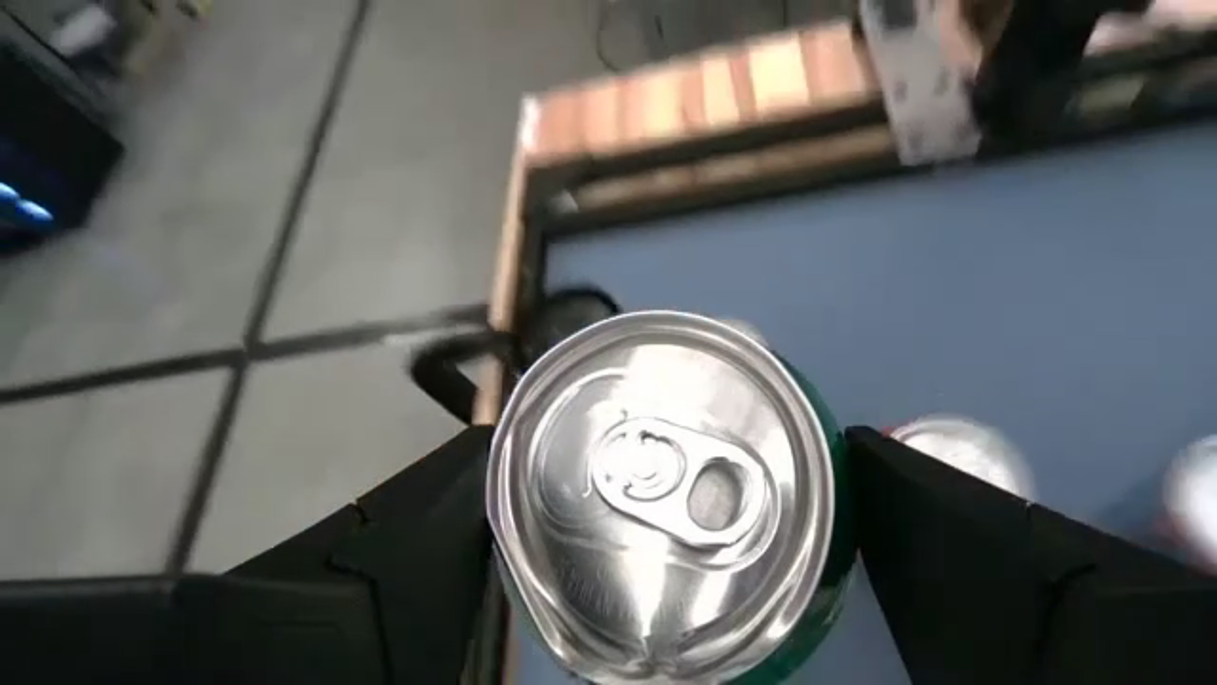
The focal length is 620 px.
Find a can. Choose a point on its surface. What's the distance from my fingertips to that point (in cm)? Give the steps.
Where the fingertips would meet: pixel (670, 452), depth: about 11.0 cm
Can: pixel (670, 501), depth: about 8.7 cm
Ahead = object depth - fingertip depth = 8.7 - 11.0 = -2.3 cm
Right of the fingertips: about -0.2 cm
Down from the fingertips: about 0.3 cm
Total distance = sqrt(ahead^2 + right^2 + down^2) = sqrt((-2.3)^2 + (-0.2)^2 + 0.3^2) = 2.3 cm
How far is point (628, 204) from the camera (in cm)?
51.0
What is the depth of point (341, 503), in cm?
137.6
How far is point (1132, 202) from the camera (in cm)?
39.4
